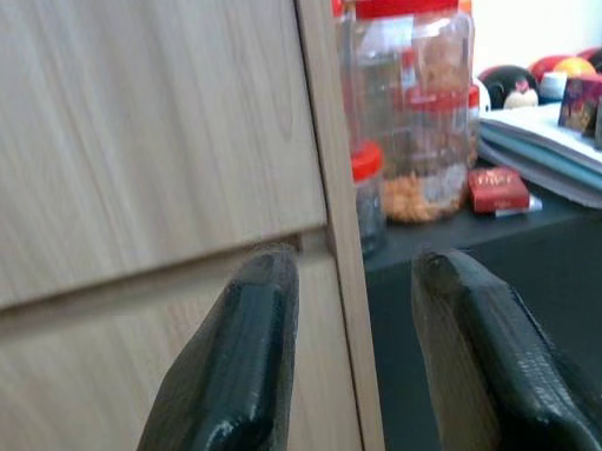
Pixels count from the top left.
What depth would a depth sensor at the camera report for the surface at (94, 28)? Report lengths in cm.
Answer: 21.9 cm
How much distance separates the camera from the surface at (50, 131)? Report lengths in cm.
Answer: 23.1 cm
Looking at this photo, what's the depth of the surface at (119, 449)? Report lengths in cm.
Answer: 32.1 cm
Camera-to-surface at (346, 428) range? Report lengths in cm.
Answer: 36.6 cm
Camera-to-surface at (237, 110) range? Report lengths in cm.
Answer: 24.8 cm
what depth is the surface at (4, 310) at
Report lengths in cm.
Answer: 26.7 cm
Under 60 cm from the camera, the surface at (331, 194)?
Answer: Yep
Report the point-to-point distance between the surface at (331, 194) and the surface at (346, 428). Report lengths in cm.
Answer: 19.6 cm
